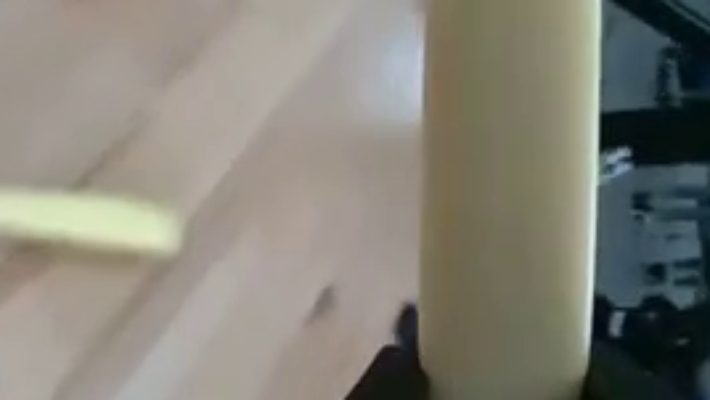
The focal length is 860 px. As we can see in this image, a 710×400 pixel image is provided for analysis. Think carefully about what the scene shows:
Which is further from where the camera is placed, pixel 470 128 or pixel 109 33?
pixel 109 33

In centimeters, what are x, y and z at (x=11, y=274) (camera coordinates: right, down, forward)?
(-10.7, 2.4, 27.8)

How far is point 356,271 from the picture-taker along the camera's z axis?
1.527 ft

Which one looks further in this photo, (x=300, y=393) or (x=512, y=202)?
(x=300, y=393)

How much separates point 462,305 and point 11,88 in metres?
0.233

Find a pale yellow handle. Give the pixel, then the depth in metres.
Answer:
[512, 56], 0.088 metres

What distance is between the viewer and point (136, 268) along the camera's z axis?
32.6 cm

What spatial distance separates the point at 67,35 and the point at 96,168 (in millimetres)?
46

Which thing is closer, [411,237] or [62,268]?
[62,268]

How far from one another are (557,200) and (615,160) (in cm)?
56.1

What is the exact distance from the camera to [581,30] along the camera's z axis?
0.291 feet

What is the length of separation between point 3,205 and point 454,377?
214 millimetres

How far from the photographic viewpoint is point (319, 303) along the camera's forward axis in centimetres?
43.2

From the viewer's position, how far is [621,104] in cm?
61.6

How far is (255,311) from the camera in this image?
1.265ft

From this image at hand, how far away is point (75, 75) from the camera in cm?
30.5

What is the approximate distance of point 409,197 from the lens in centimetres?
52.5

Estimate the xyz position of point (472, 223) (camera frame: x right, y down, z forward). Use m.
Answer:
(0.012, 0.003, 0.089)
